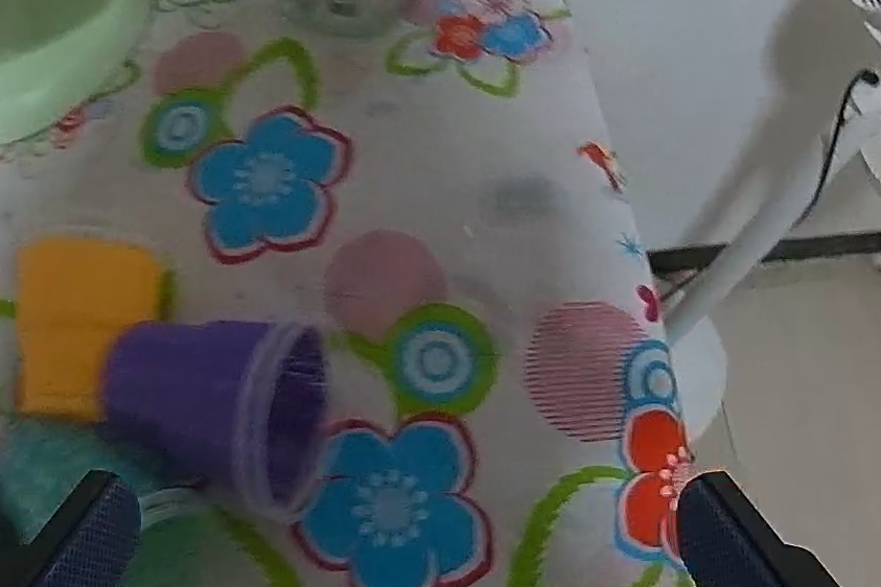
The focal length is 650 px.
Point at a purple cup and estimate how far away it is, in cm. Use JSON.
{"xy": [230, 397], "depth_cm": 20.0}
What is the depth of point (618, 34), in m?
0.547
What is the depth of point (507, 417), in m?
0.262
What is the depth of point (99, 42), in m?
0.354
